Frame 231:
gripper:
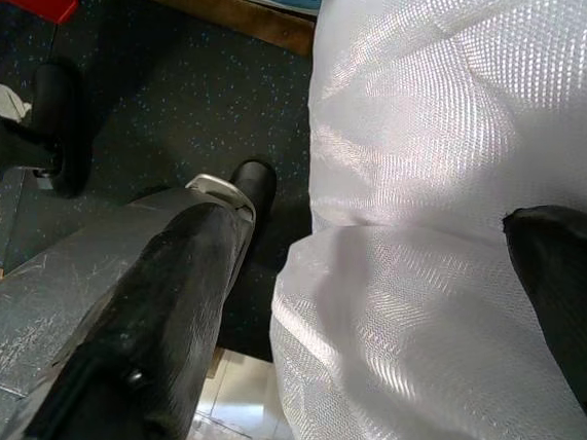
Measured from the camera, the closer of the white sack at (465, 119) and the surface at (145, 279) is the surface at (145, 279).
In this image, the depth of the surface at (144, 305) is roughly 6 centimeters.
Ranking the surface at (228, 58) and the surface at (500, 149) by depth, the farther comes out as the surface at (228, 58).
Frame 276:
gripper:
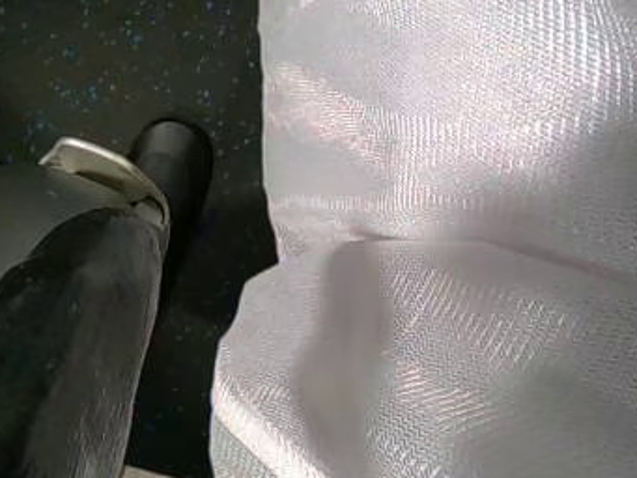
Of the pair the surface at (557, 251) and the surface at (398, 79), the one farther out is the surface at (398, 79).
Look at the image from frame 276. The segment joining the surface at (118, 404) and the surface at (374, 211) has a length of 11 centimeters.
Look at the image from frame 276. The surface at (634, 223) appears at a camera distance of 11 centimeters.
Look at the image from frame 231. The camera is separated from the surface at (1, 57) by 60 centimeters.
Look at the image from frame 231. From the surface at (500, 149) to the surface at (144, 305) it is 9 centimeters.
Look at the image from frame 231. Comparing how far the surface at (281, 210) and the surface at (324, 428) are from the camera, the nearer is the surface at (324, 428).
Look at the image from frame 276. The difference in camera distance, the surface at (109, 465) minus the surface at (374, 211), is -11 centimeters.
